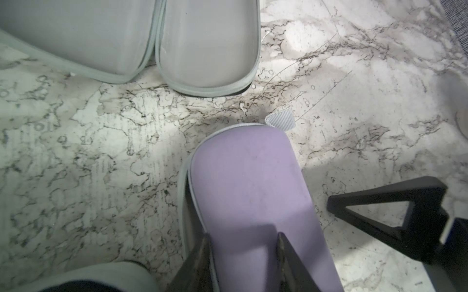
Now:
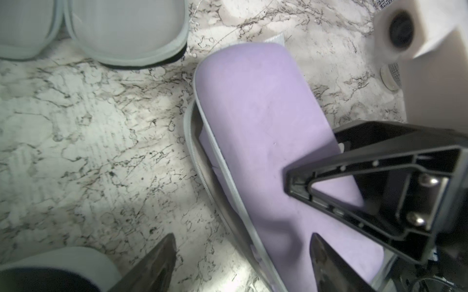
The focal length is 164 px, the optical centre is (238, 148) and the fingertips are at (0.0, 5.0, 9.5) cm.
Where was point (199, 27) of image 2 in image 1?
[261, 60]
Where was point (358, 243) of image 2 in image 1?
out of view
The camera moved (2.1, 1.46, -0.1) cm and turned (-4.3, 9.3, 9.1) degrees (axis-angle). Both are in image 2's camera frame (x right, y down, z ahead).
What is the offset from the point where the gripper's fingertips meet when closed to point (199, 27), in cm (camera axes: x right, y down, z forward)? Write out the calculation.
Same point in image 1: (261, 60)
Lens distortion: small
Corrected for the turn = (261, 60) rotated by (4.3, -9.3, -9.1) degrees = (219, 43)
Shift in x = 219 - 199 = 20 px
Pixels from centre = 219 - 238 = -19 px
Depth = (focal length * move right - pixels from centre * move ahead) / shift = (164 * 2.1 - (-19) * (-0.1)) / 20 = (344.4 - 1.9) / 20 = 342.5 / 20 = 17.1 cm
Right of the camera ~ -4.1 cm
Down from the camera ~ -11.9 cm
Offset = (right, down, depth) - fingertips = (-4.1, -11.9, 17.1) - (0.0, 5.0, 9.5) = (-4.1, -16.9, 7.6) cm
Would the fingertips close on that exact spot? no
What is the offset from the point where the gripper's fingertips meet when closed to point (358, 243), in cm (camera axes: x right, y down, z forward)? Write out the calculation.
Same point in image 1: out of view, so can't triangulate
Depth ~ 10.5 cm
Right of the camera ~ 7.7 cm
Down from the camera ~ 5.7 cm
Offset = (right, down, depth) - fingertips = (7.7, 5.7, 10.5) - (0.0, 5.0, 9.5) = (7.7, 0.7, 1.0) cm
Would the fingertips close on that exact spot? no
